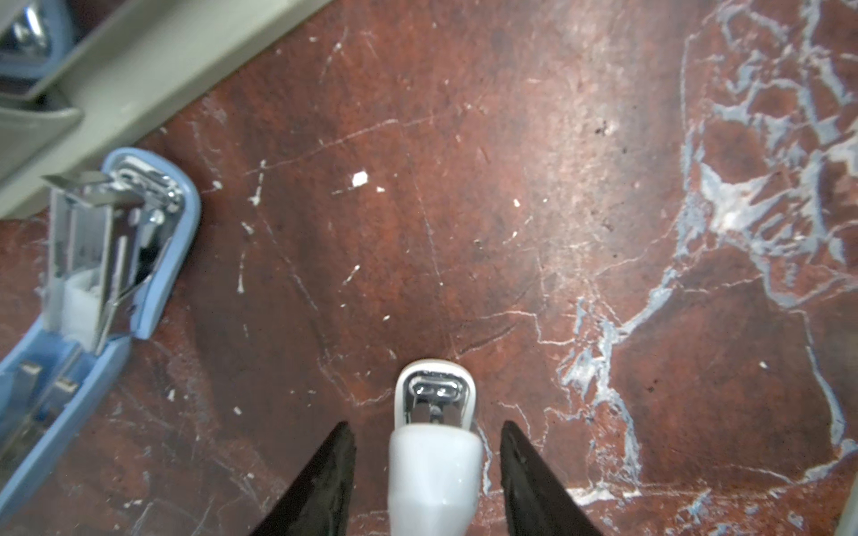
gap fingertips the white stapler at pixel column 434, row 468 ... 18 mm
